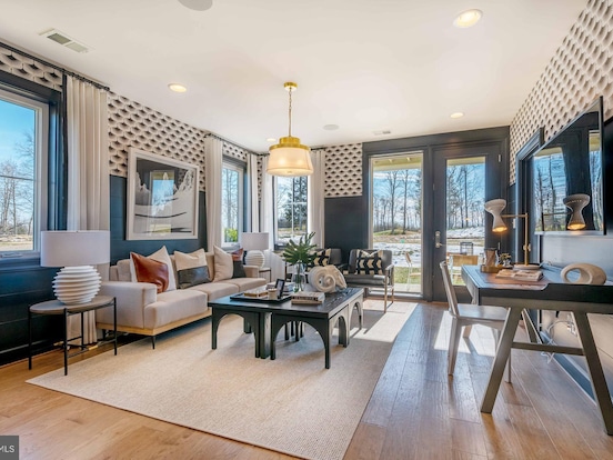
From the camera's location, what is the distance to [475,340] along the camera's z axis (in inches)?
138

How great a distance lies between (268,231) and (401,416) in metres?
4.76

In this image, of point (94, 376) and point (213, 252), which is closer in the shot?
point (94, 376)

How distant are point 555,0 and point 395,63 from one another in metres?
1.20

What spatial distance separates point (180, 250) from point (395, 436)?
12.6 feet

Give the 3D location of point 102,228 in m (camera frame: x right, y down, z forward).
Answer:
(-2.16, -0.02, 3.53)

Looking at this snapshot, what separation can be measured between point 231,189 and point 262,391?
169 inches

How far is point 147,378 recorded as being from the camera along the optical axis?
2546mm

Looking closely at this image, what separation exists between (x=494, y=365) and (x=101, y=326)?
345cm

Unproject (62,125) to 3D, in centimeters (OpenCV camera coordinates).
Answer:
(-239, -103, 325)

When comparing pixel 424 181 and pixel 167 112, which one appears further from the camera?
pixel 424 181

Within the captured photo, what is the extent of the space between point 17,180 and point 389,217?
501cm

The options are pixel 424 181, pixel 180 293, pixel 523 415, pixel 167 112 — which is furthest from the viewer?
pixel 424 181

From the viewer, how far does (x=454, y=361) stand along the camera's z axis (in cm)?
266

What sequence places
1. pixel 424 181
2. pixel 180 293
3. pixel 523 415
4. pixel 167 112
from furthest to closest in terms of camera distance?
pixel 424 181, pixel 167 112, pixel 180 293, pixel 523 415

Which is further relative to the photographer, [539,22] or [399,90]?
[399,90]

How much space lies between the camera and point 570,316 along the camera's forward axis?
2.58 m

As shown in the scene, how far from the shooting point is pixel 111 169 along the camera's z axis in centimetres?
384

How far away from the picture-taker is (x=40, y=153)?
3.19m

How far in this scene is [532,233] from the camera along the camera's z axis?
375 centimetres

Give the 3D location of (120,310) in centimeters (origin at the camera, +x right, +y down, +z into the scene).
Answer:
(-181, 78, 324)

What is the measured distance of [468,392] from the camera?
2364mm

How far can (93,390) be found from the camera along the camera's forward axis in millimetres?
2337
